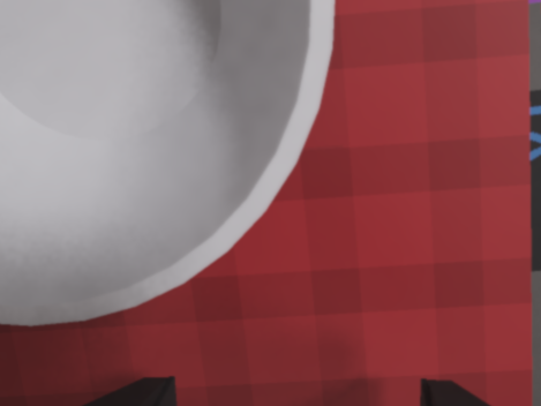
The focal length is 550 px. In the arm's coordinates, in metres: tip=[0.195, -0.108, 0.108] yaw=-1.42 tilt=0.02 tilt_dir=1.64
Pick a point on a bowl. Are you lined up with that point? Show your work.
Bowl: at (136, 82)
Where the gripper would land: (306, 348)
Error right in the image ≈ -0.031 m
Error up in the image ≈ 0.057 m
Image right, in the arm's axes = (cos(yaw), sin(yaw)) = (cos(-1.42), sin(-1.42)) = (0.150, -0.989)
Image up, in the arm's axes = (-sin(yaw), cos(yaw)) = (0.989, 0.150)
Move = error right · image right + error up · image up = -0.031 · (0.150, -0.989) + 0.057 · (0.989, 0.150) = (0.052, 0.039) m
Target = tip + move = (0.195, -0.108) + (0.052, 0.039) = (0.247, -0.069) m
Length of the move = √(0.052² + 0.039²) = 0.065 m
Lined up (within 0.02 m)? 0.065 ≥ 0.02, so no
